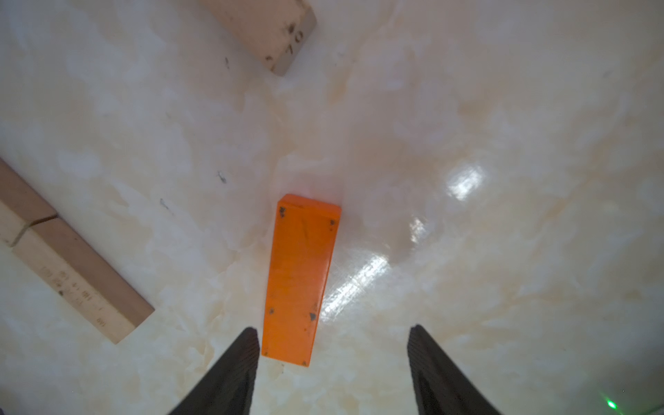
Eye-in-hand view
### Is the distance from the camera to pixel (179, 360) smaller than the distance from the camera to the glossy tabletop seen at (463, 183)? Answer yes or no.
no

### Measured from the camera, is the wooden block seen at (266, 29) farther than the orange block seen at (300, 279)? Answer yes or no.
no

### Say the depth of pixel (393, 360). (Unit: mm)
I'd say 143 mm.

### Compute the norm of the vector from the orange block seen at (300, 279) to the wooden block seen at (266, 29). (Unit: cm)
I'd say 10 cm.

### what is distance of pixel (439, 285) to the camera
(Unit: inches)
I'd estimate 5 in.

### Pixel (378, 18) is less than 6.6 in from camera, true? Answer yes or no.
yes

